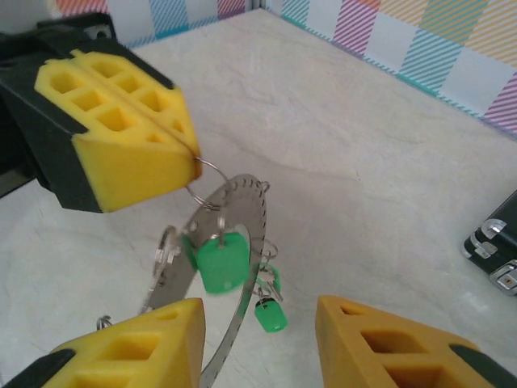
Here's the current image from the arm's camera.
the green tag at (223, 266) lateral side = Left
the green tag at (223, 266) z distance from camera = 14 cm
